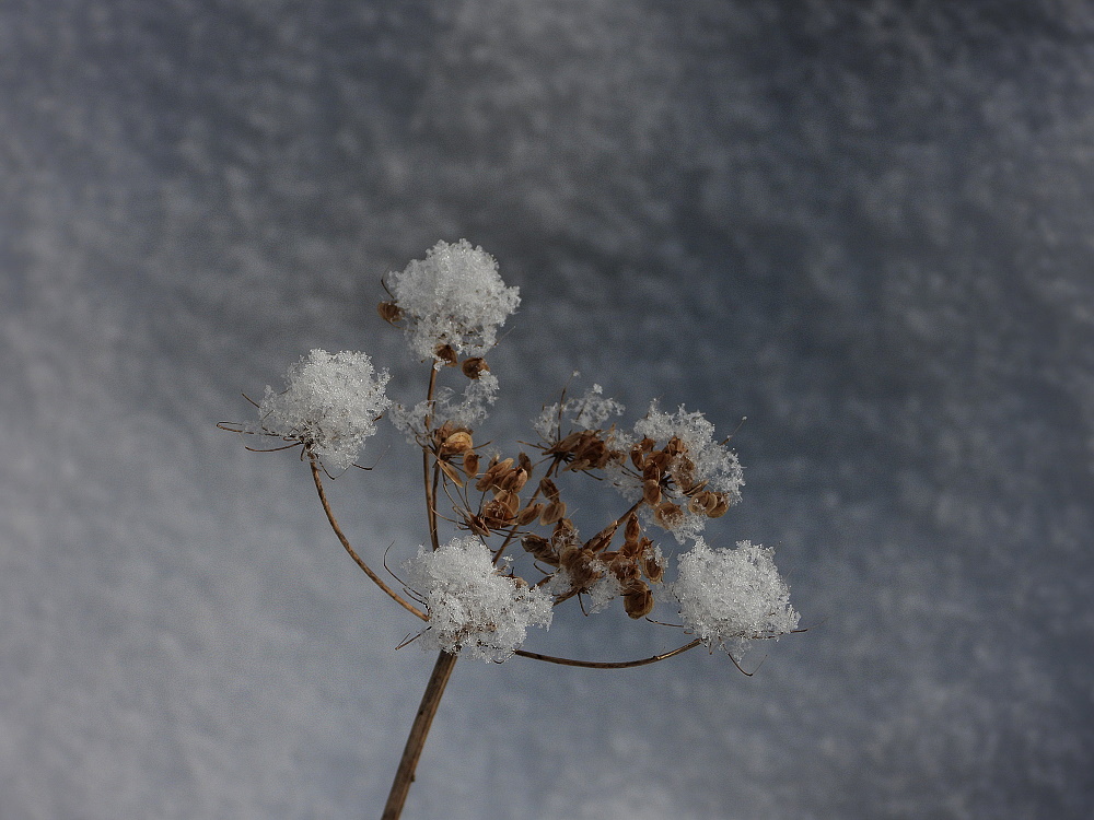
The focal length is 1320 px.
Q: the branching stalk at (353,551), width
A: 0.1 centimeters
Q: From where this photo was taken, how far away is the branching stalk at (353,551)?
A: 16.0 centimeters
